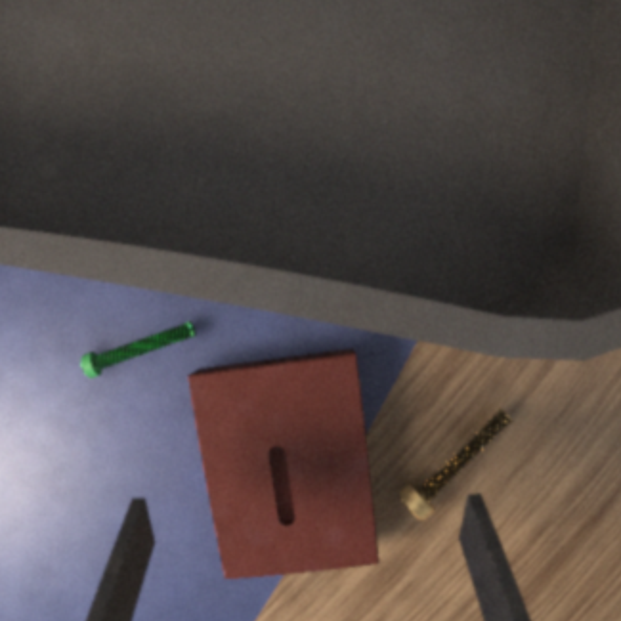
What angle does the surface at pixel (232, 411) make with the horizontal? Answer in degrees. 0 deg
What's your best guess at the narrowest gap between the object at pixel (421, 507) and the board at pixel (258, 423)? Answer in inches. 0.3 inches
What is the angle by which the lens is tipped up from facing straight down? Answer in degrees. 1 deg
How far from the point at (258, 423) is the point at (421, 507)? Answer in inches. 2.1 inches
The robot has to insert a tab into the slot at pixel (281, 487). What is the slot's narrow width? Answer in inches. 0.2 inches
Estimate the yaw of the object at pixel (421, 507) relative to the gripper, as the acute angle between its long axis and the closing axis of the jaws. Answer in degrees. 45 deg
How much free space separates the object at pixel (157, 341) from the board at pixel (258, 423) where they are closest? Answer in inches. 0.4 inches
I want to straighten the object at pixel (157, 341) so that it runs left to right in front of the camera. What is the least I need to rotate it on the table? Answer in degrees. 18 deg
